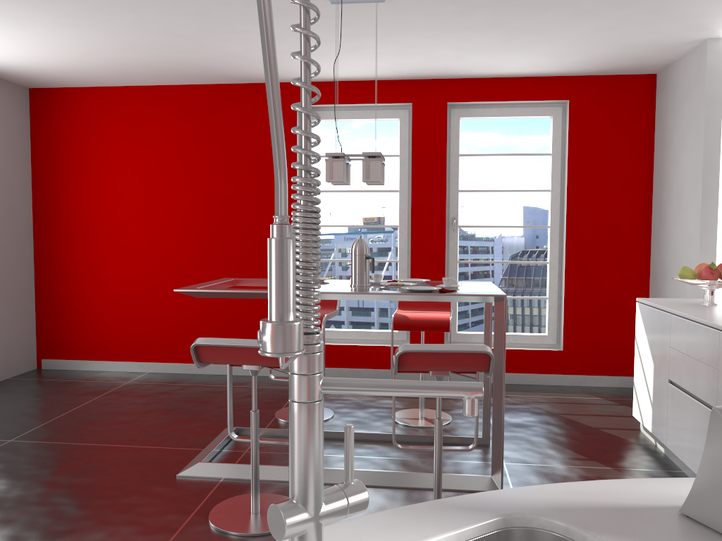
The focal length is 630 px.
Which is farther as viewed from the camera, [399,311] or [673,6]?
[399,311]

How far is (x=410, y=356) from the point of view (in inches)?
99.8

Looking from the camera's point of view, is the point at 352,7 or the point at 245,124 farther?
the point at 245,124

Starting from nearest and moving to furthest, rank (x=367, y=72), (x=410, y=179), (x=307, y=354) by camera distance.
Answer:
1. (x=307, y=354)
2. (x=367, y=72)
3. (x=410, y=179)

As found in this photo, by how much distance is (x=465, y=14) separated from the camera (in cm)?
373

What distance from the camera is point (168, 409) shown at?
4.56 m

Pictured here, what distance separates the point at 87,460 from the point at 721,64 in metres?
4.69

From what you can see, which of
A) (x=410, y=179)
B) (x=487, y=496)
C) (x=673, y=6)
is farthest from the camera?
(x=410, y=179)

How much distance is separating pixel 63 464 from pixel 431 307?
2.51 meters

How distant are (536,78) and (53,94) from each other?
429cm

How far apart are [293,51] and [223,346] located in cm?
269

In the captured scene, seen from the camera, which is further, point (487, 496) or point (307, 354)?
point (487, 496)

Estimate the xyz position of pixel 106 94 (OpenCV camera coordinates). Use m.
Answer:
(-2.30, -1.59, 5.64)

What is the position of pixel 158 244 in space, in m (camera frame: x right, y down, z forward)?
(-1.83, -0.23, 5.68)

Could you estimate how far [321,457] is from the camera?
72cm

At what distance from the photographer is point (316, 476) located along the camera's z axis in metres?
0.72

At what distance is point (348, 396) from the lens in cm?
493

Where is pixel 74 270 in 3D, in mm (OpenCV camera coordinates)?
(-2651, -3, 5784)

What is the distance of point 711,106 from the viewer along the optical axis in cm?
418

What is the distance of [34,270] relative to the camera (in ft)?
19.1

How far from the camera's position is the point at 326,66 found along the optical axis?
16.2ft

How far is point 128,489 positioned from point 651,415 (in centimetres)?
301

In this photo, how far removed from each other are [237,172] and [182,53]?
1220 mm
